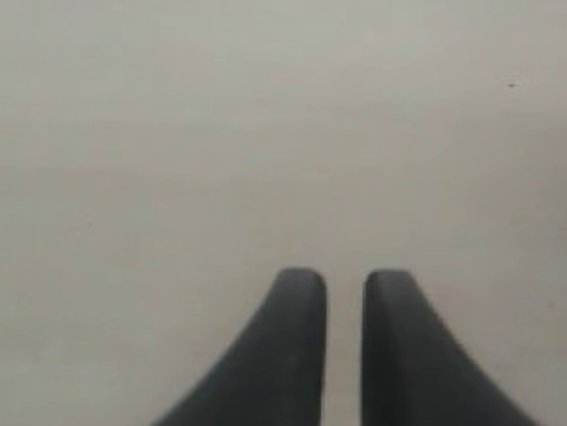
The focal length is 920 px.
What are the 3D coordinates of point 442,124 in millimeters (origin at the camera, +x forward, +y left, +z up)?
(456, -79, 44)

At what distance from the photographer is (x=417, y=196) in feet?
1.353

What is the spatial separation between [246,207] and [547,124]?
0.530ft

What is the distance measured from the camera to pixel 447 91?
0.481m

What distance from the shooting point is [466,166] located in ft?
1.409

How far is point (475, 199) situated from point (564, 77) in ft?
0.412

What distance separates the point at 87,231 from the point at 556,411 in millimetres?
201

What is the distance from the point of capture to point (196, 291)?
0.368 metres

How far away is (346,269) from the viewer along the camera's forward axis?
0.375 m

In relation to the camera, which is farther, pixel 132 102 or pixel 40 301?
pixel 132 102

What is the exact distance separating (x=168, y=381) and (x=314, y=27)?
0.888 feet

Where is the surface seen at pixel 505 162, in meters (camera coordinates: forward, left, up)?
(0.430, -0.105, 0.024)

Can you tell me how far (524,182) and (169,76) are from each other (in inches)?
7.76

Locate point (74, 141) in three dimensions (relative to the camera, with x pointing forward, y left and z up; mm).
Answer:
(448, 99, 34)

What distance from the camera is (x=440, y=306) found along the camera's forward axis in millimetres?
358

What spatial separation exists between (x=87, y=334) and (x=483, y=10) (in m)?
0.328

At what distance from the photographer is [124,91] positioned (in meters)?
0.484

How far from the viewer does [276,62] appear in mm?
505

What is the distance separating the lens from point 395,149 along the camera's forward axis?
0.441 meters

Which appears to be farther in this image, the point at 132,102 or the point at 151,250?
the point at 132,102

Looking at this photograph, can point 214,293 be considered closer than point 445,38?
Yes
